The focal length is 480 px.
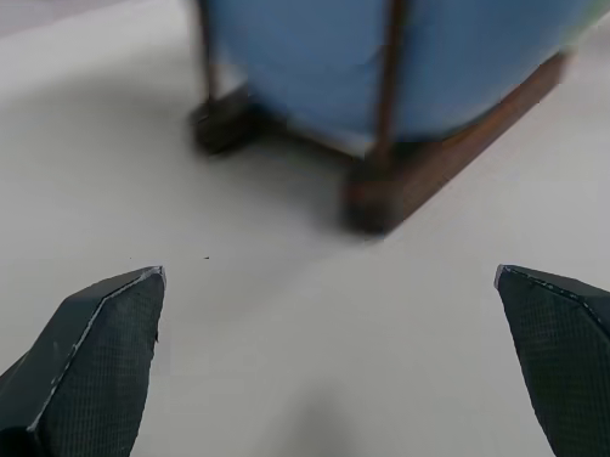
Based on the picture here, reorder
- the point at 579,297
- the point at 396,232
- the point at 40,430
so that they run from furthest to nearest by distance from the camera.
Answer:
the point at 396,232 > the point at 579,297 > the point at 40,430

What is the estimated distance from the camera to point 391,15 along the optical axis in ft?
0.512

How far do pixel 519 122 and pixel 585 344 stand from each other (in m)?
0.262

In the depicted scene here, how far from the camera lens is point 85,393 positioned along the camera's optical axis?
0.065 metres

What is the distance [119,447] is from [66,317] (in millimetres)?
23

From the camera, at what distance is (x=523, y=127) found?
11.83 inches

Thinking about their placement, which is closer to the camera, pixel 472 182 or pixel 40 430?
pixel 40 430

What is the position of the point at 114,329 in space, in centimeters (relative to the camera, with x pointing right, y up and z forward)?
(-3.0, -1.6, 7.5)

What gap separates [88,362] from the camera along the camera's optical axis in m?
0.066

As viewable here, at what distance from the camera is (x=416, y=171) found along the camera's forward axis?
21.1 centimetres

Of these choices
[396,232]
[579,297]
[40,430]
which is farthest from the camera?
[396,232]

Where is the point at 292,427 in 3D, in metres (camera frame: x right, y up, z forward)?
(-0.004, -0.060, 0.142)

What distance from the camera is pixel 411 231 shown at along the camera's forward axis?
225 millimetres

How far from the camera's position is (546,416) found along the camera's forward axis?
8.6 cm

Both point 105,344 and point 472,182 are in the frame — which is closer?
point 105,344

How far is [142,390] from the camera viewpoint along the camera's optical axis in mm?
86

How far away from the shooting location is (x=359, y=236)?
22.1 cm

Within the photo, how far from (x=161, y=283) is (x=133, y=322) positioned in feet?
0.054

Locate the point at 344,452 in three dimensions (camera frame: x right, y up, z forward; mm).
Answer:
(11, -65, 137)

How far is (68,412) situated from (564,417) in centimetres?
7.7

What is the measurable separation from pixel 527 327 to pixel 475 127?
0.564ft
